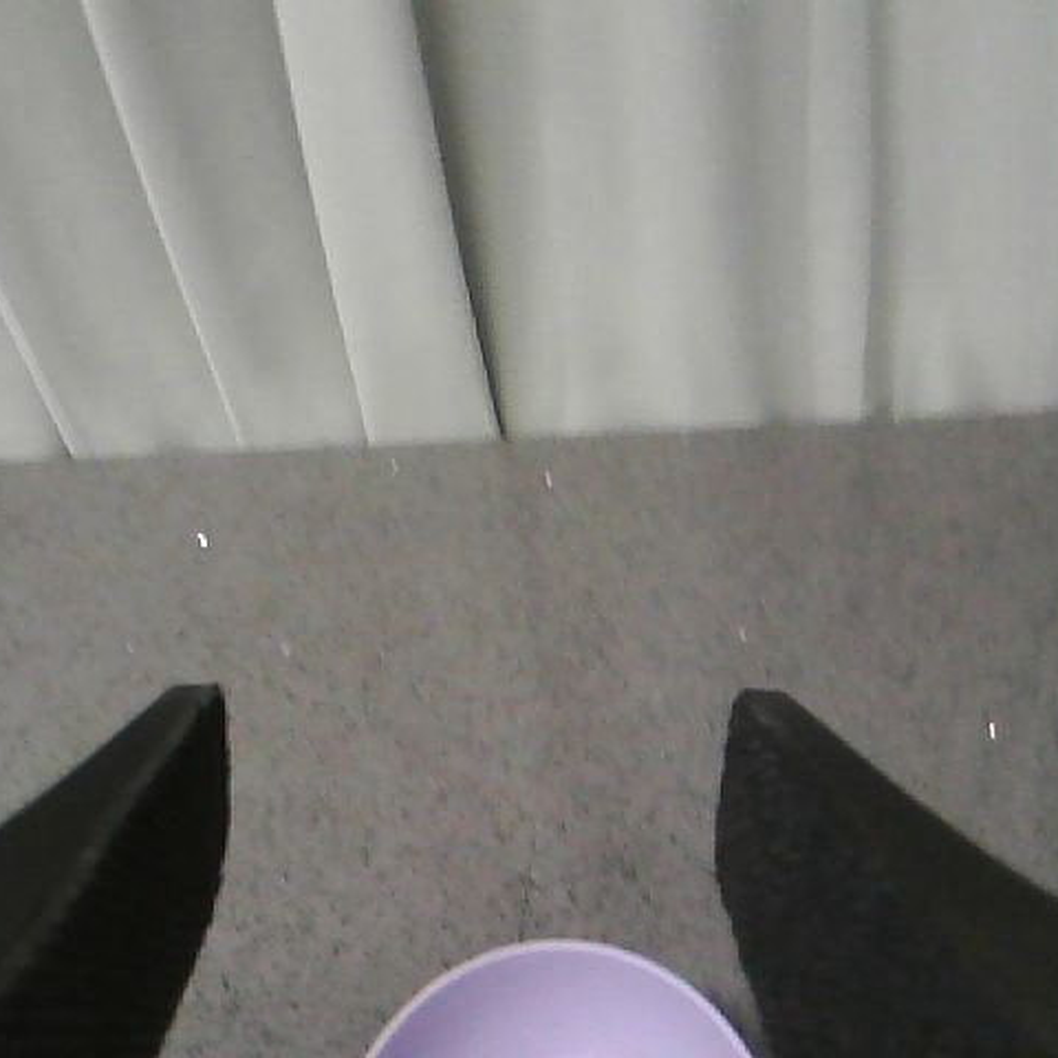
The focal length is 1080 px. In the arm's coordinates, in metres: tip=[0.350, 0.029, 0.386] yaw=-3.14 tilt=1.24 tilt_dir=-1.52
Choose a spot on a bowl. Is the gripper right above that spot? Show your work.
Bowl: at (552, 1003)
Spot straight below the gripper: below the picture
Error right in the picture ≈ -0.009 m
Error up in the picture ≈ 0.103 m
Picture right, in the arm's axes = (cos(yaw), sin(yaw)) = (cos(-3.14), sin(-3.14)) = (-1.000, -0.002)
Picture up, in the arm's axes = (-sin(yaw), cos(yaw)) = (0.002, -1.000)
Move = error right · picture right + error up · picture up = -0.009 · (-1.000, -0.002) + 0.103 · (0.002, -1.000) = (0.009, -0.103) m
Goal = tip + move = (0.350, 0.029) + (0.009, -0.103) = (0.359, -0.074) m
Distance to move = √(0.009² + (-0.103)²) = 0.103 m
Lined up (within 0.02 m)? 0.103 ≥ 0.02, so no
